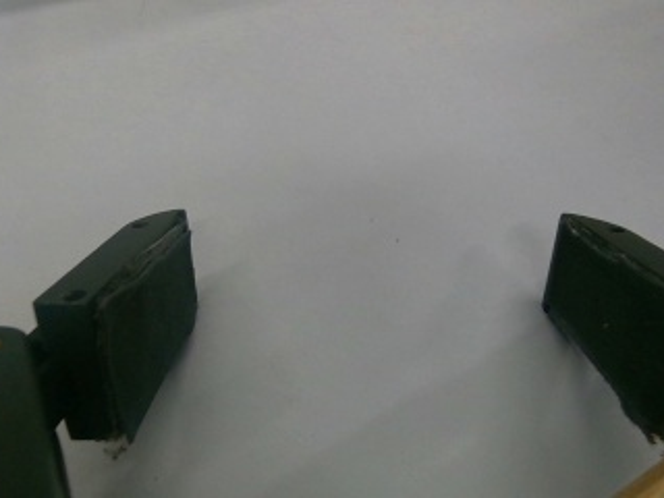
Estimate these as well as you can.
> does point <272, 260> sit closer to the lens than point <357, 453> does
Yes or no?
No.
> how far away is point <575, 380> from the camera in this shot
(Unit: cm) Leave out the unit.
9.4
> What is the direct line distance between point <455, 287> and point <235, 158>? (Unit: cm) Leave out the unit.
7.1
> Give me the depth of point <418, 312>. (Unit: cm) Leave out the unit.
10.3
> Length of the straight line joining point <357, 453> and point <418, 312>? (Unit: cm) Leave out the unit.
3.3
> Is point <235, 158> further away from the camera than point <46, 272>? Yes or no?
Yes.
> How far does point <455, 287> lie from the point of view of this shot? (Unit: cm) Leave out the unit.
10.7
